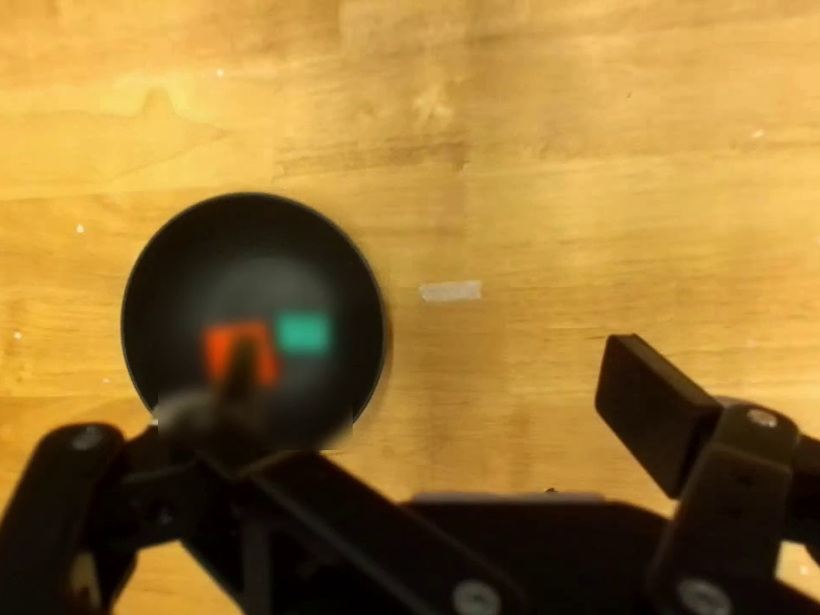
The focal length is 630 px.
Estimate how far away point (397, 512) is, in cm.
8.4
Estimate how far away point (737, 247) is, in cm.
39.0
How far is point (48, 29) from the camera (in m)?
0.46
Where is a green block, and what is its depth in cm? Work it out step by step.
Location: (301, 325)
Endpoints: (276, 333), (330, 333)
Apparent size = 330 - 276 = 54 px
Real size ≈ 3.9 cm
Depth = focal length * real size / apparent size = 630 * 3.9 / 54 = 45.5 cm
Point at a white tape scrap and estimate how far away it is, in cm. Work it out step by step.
Location: (449, 291)
Endpoints: (420, 293), (481, 289)
Apparent size = sqrt((481 - 420)^2 + (293 - 289)^2) = 61 px
Real size ≈ 4.0 cm
Depth = focal length * real size / apparent size = 630 * 4.0 / 61 = 41.3 cm
